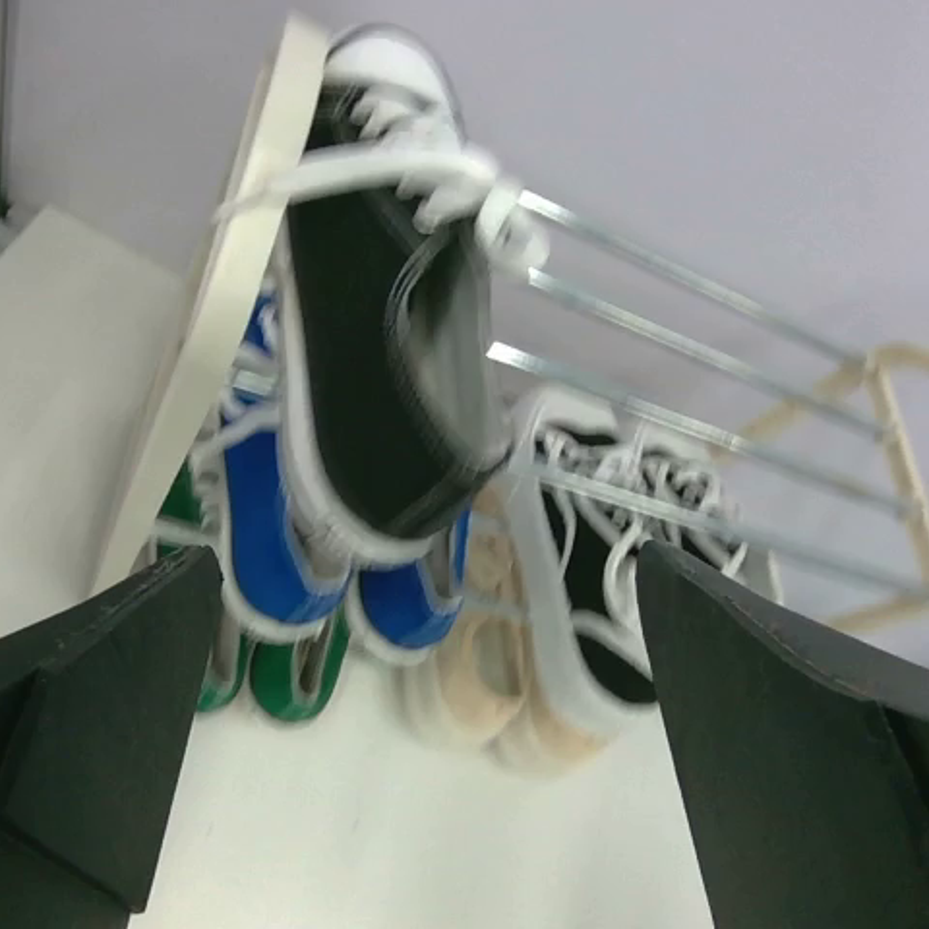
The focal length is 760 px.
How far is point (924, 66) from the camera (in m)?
0.429
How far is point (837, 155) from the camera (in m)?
0.478
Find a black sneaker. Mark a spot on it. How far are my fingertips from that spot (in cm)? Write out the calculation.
Where the fingertips would meet: pixel (425, 563), depth ≈ 14.9 cm
Black sneaker: pixel (395, 434), depth ≈ 23.0 cm
Ahead = object depth - fingertip depth = 23.0 - 14.9 = 8.1 cm
Right of the fingertips ≈ -0.8 cm
Down from the fingertips ≈ -2.9 cm
Distance = sqrt(ahead^2 + right^2 + down^2) = sqrt(8.1^2 + (-0.8)^2 + (-2.9)^2) = 8.6 cm
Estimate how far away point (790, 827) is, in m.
0.087
